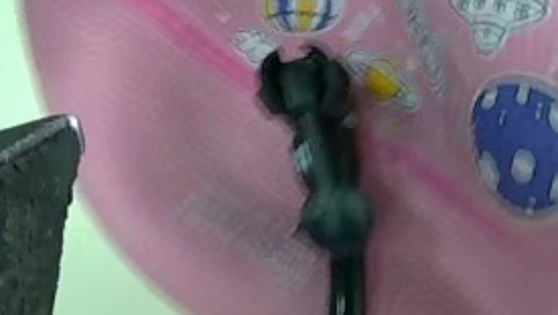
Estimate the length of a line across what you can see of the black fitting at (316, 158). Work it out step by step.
Physical size ≈ 4.2 cm
Opposite edges: (300, 57), (333, 255)
Size in pixels = √((333 − 300)² + (255 − 57)²) = 201 px
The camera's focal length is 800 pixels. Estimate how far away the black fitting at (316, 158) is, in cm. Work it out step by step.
Distance = focal length × physical size ÷ size in pixels = 800 × 4.2 ÷ 201 = 16.7 cm
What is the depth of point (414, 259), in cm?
17.5
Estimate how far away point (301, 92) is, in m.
0.170
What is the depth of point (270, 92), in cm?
17.6
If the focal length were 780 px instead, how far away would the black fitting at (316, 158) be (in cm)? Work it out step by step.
Distance = focal length × physical size ÷ size in pixels = 780 × 4.2 ÷ 201 = 16.3 cm
